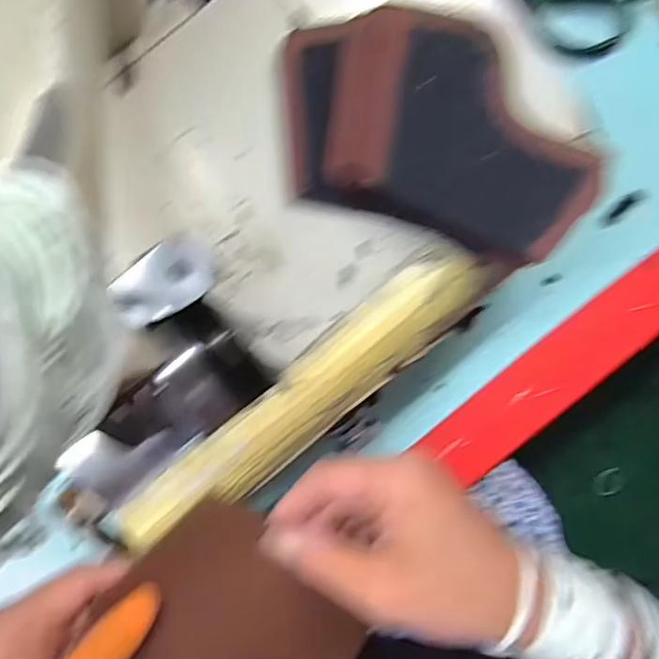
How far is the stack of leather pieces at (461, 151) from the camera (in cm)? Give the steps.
Opposite edges: (283, 77), (602, 180)
True size ≈ 17.2 cm
Size in pixels = √((602 - 283)² + (180 - 77)²) = 335 px
Focal length ≈ 540 px
Distance from the camera = focal length · true size / size in pixels = 540 · 17.2 / 335 = 27.7 cm
